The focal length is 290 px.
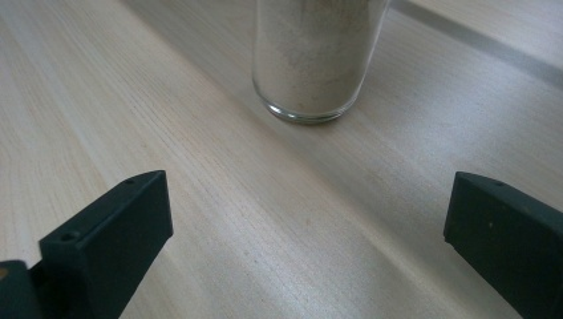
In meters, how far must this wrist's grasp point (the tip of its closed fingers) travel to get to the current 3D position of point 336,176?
0.04

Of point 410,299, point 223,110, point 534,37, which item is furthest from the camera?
point 534,37

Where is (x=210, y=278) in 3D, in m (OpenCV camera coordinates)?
(-0.027, 0.046, 0.112)

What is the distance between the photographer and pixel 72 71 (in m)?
0.17

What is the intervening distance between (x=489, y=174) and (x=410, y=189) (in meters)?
0.05

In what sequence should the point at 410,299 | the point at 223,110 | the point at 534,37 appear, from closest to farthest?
the point at 410,299, the point at 223,110, the point at 534,37

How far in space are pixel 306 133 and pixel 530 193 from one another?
0.402 ft

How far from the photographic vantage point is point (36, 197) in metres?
0.13

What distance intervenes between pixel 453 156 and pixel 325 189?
3.14 inches

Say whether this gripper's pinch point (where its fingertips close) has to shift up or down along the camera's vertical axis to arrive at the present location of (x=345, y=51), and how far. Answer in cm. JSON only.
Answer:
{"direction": "up", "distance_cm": 6.0}

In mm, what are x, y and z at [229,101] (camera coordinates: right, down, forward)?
(-30, -35, 171)

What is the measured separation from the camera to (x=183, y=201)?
0.13 metres

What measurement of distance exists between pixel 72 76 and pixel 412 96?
8.42 inches

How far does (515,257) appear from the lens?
6.7 cm

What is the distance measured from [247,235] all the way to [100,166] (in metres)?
0.08

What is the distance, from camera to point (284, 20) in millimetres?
129

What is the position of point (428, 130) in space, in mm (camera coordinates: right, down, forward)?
(89, -18, 172)

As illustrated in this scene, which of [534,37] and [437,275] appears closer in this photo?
[437,275]

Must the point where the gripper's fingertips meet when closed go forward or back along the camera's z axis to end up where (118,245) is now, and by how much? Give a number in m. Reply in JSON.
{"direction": "back", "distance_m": 0.049}

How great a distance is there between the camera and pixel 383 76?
0.20 meters

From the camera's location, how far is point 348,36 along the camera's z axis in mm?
132

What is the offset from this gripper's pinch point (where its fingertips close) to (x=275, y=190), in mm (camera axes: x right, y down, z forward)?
(-11, 6, 27)

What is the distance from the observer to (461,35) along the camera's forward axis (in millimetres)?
246

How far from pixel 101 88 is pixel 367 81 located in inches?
6.57

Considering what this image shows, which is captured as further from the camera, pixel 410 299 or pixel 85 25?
pixel 85 25

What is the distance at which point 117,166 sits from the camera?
0.451 ft

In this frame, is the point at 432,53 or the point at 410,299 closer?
the point at 410,299
